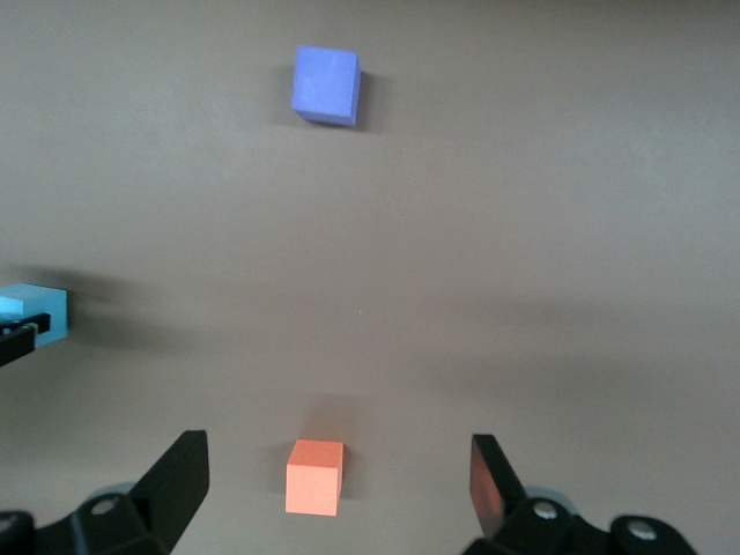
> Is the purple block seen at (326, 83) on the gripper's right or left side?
From what I can see, left.
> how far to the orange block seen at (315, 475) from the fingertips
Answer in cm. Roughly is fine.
I estimate 40 cm.
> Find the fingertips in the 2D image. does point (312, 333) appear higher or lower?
Point (312, 333) is higher in the 2D image.
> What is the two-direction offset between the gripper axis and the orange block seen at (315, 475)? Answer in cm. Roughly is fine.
Move 5 cm left and 21 cm down.
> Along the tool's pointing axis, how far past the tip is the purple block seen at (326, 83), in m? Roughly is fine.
It's 0.30 m.
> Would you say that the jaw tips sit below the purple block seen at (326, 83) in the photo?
Yes.
